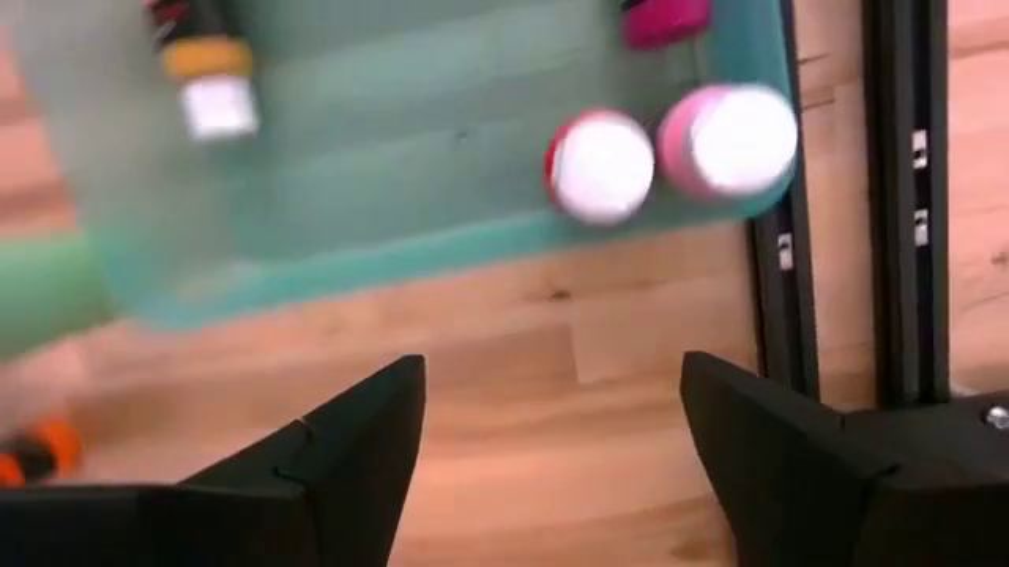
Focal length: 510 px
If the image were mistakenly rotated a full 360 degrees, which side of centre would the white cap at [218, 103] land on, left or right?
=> left
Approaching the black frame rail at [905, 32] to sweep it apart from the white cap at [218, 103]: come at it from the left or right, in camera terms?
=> left
